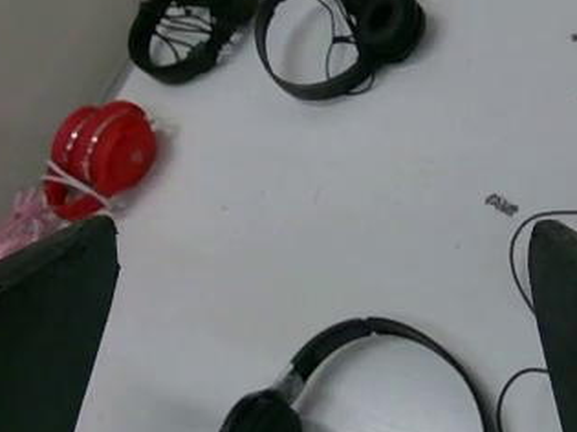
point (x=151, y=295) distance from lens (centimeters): 70
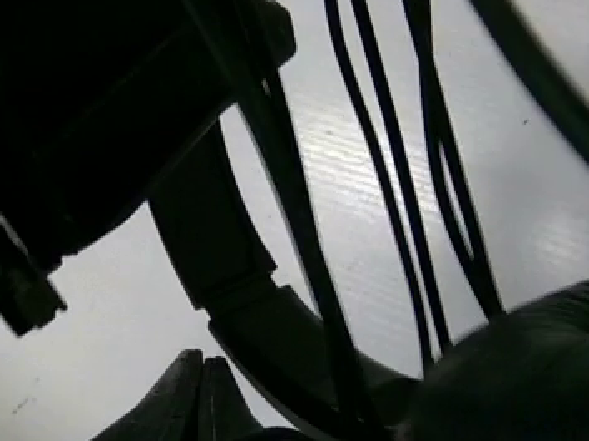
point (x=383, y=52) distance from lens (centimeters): 34
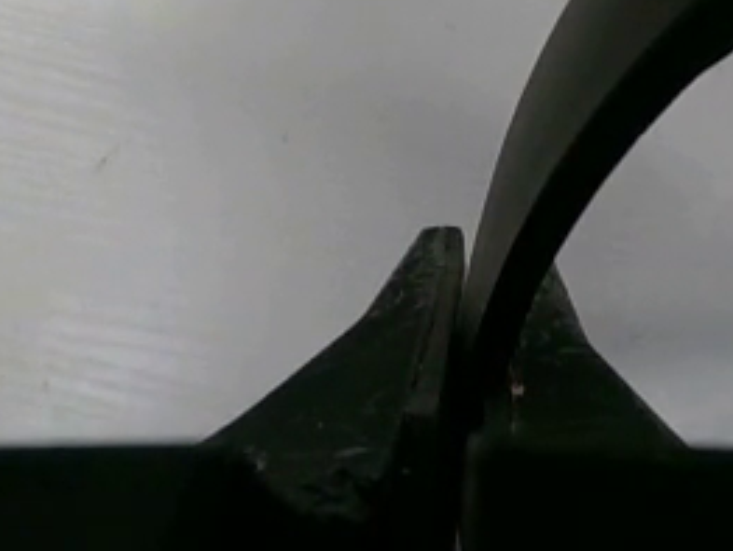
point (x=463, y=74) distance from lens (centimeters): 33
